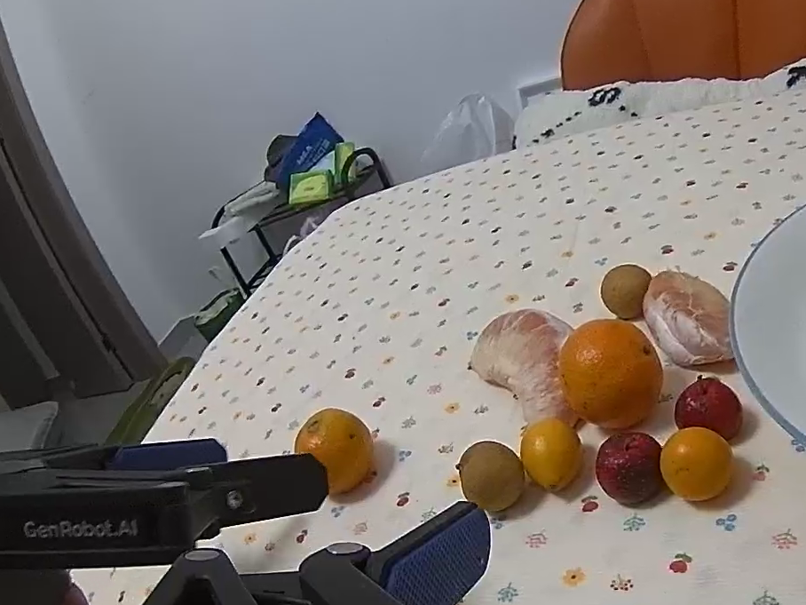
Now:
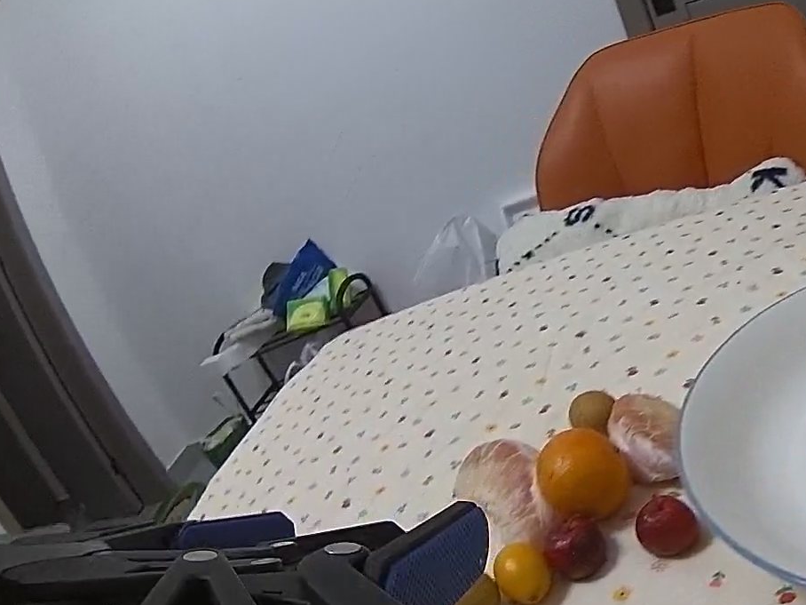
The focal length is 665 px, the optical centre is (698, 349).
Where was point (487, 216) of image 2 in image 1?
[502, 97]
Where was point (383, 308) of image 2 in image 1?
[388, 182]
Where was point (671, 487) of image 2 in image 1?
[714, 370]
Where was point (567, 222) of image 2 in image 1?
[591, 103]
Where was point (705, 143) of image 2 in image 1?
[740, 36]
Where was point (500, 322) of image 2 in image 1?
[522, 193]
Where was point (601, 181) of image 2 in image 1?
[629, 65]
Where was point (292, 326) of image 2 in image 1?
[294, 199]
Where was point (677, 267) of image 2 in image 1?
[715, 151]
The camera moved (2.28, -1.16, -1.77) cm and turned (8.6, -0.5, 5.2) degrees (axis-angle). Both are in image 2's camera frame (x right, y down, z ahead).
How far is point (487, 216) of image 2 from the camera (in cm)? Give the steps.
Match in image 1: (502, 97)
Lens distortion: too large to triangulate
Depth: about 182.4 cm
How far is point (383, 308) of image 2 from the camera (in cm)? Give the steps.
Match in image 1: (388, 182)
Lens distortion: too large to triangulate
Depth: about 195.3 cm
